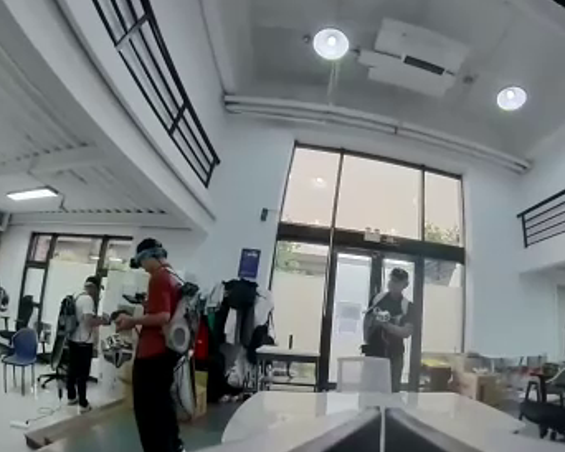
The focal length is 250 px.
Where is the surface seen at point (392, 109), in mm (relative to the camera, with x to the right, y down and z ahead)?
(2064, -2517, 4797)

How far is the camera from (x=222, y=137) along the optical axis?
16.818ft

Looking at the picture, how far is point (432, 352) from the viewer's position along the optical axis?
3.406 m

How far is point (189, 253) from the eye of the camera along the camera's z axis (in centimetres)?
432.0

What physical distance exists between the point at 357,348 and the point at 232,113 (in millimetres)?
5030

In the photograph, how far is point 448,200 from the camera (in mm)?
4497

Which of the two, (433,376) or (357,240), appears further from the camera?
(357,240)

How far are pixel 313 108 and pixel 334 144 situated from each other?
0.884 meters

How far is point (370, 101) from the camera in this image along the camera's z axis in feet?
16.088

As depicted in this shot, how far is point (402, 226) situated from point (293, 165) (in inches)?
95.50

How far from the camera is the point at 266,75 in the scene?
534.2 cm

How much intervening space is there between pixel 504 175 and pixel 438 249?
270.4cm

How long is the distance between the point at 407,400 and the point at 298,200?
13.272 ft

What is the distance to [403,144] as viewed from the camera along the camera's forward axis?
4.704 m

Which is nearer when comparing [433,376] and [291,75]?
[433,376]

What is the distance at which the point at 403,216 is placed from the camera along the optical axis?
4459mm

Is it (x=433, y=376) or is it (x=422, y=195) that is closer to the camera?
(x=433, y=376)

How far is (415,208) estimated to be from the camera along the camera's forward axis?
4.506 metres

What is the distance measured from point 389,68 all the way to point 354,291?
3937 millimetres

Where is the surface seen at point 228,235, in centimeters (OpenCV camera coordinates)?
(-88.2, 13.7, 435.9)

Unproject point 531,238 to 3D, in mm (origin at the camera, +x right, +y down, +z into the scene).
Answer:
(4906, -42, 3437)
